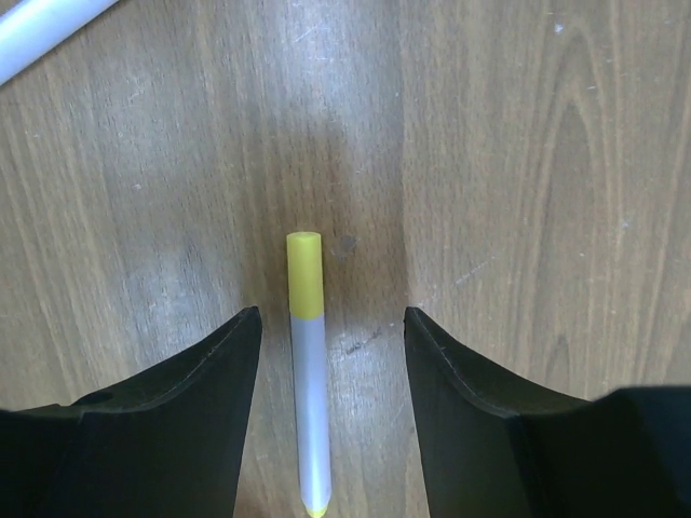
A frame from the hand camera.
Query: nearer the camera? the spot at pixel (543, 73) or the spot at pixel (170, 395)
[a] the spot at pixel (543, 73) [b] the spot at pixel (170, 395)
Result: b
Query: Roughly how far is the spot at pixel (160, 54) from the yellow cap @ (306, 276) in the actual scene?
[a] 2.2 inches [b] 1.4 inches [c] 3.4 inches
Result: c
Query: distance camera the yellow cap @ (306, 276)
[a] 6.0 inches [b] 3.9 inches [c] 2.5 inches
Result: a
Query: What distance separates the spot at pixel (618, 445) from the spot at pixel (108, 244)?
[a] 3.4 inches [b] 6.2 inches [c] 11.5 inches
Result: b
Query: If I'm looking through this camera, how far away is the spot at pixel (160, 54)?
[a] 5.4 inches [b] 7.9 inches [c] 11.8 inches [d] 3.6 inches
Result: a
Query: How far apart are the spot at pixel (48, 284) and the spot at pixel (543, 73) in real space, point to point?
[a] 71.9 inches [b] 16.2 inches [c] 34.1 inches [d] 7.7 inches
Result: d
Query: For the spot at pixel (618, 445) and the spot at pixel (567, 234), whose distance to the camera is larger?
[a] the spot at pixel (567, 234) [b] the spot at pixel (618, 445)
Result: a
